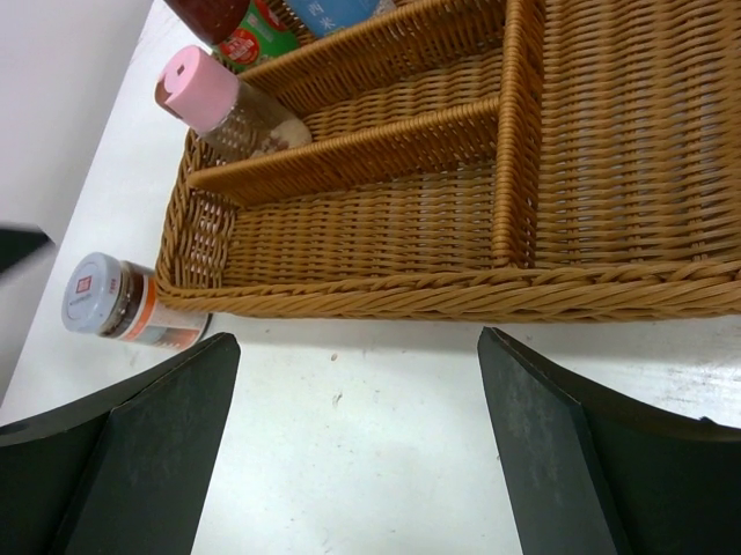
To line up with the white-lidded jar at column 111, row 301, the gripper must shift left.
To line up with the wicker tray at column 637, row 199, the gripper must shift right.
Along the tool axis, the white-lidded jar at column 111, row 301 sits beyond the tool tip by 12cm.
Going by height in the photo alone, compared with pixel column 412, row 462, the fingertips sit higher.
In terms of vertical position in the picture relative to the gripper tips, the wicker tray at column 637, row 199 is further up.
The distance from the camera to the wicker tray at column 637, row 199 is 22cm.
